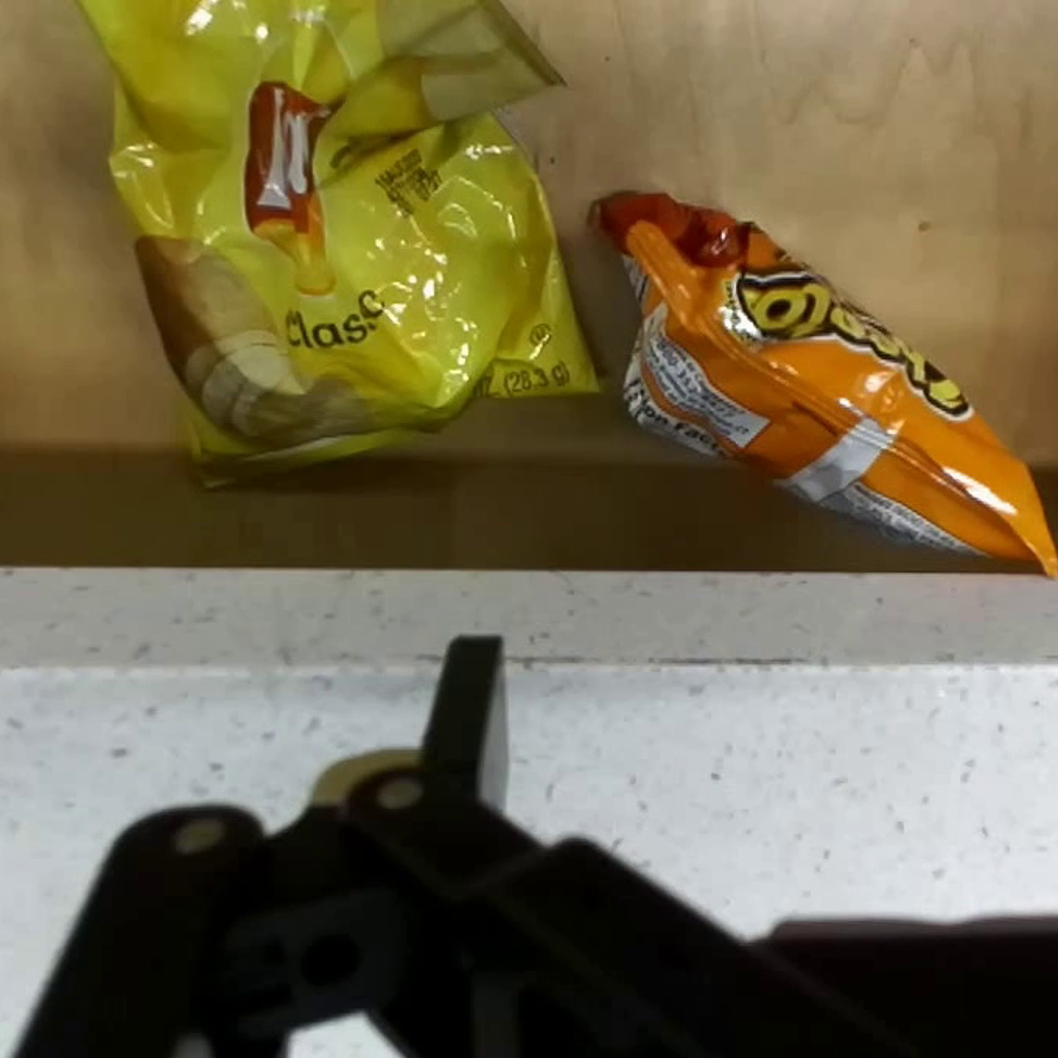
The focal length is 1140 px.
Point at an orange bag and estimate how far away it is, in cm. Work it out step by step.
Location: (777, 378)
Endpoints: (784, 486), (862, 311)
Span in pixels = √((862 - 784)² + (486 - 311)²) = 192 px
Actual span ≈ 4.2 cm
Distance from the camera = focal length · actual span / span in pixels = 1140 · 4.2 / 192 = 24.9 cm
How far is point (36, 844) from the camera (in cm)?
21.0
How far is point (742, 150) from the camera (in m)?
0.315
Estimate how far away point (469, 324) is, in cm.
29.6
